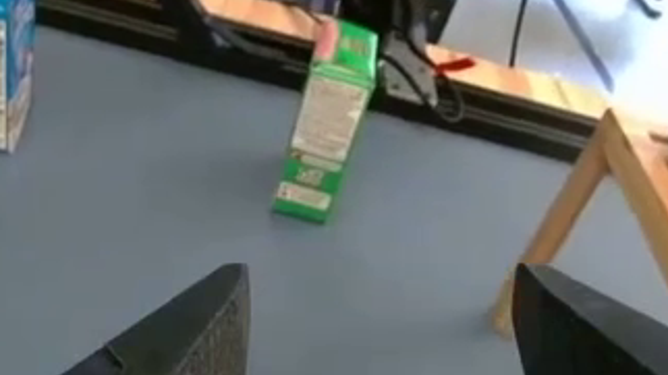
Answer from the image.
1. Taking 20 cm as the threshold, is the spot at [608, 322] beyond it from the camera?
No.
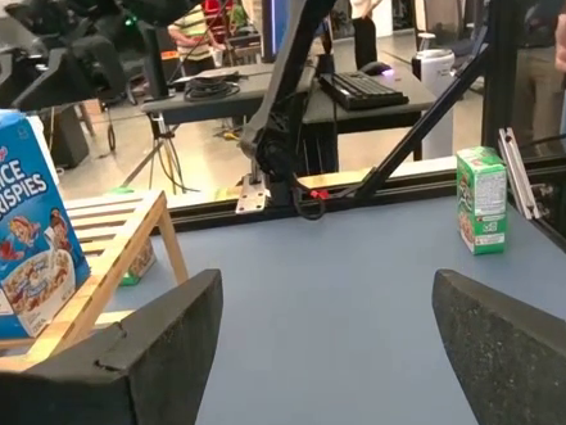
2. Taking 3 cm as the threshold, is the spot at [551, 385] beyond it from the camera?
Yes.
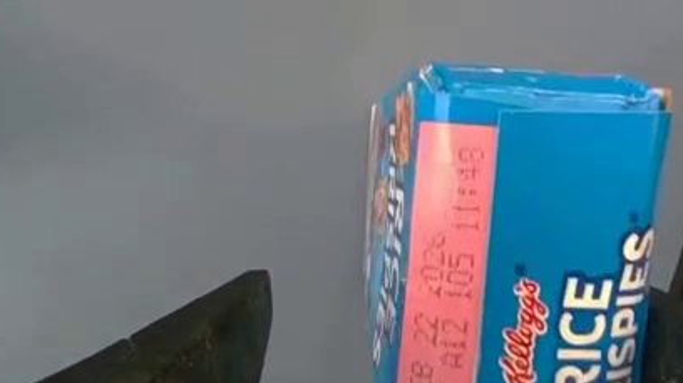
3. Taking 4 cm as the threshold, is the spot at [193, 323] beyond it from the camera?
Yes.
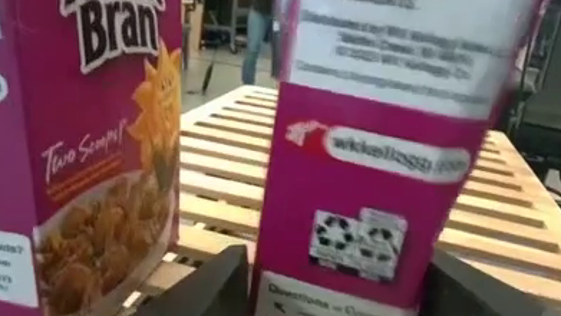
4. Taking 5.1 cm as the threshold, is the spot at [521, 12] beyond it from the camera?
Yes.
